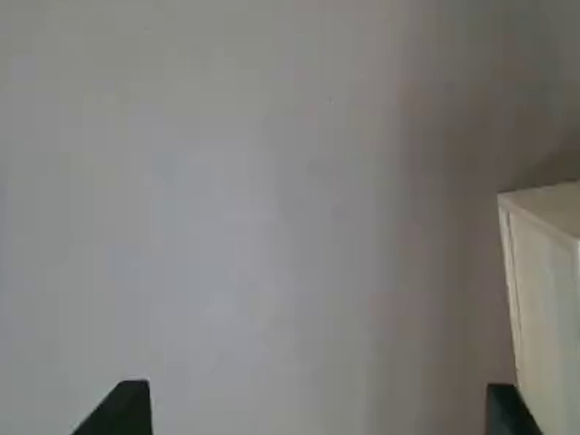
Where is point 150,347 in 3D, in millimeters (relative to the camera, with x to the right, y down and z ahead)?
(-145, 137, 622)

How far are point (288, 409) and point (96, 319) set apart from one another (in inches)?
8.80

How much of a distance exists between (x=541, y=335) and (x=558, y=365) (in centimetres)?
4.5

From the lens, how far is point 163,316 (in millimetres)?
614

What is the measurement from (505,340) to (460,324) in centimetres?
5.2

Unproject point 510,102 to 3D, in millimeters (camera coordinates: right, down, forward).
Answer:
(216, -113, 537)

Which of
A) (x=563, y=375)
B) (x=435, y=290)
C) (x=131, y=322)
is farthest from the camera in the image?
(x=131, y=322)

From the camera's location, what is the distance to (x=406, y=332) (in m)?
0.590

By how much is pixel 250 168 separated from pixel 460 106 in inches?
8.53

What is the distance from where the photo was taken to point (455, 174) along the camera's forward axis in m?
0.555

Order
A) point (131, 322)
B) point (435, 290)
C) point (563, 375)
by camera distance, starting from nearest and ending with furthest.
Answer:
point (563, 375), point (435, 290), point (131, 322)

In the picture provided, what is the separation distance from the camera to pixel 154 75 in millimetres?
571

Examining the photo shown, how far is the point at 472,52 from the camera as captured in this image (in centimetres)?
53.3

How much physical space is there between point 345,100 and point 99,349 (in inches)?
14.44

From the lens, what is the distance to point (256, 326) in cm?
60.5

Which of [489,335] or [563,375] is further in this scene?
[489,335]

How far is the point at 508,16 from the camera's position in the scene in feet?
1.718

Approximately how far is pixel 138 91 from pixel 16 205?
6.81 inches

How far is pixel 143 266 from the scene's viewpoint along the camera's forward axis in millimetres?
607

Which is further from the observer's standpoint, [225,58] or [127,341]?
[127,341]

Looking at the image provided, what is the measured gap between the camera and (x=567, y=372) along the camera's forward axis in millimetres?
408

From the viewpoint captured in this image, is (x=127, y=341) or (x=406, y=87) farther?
(x=127, y=341)

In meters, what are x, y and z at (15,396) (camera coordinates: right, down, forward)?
(-0.293, 0.192, 0.647)
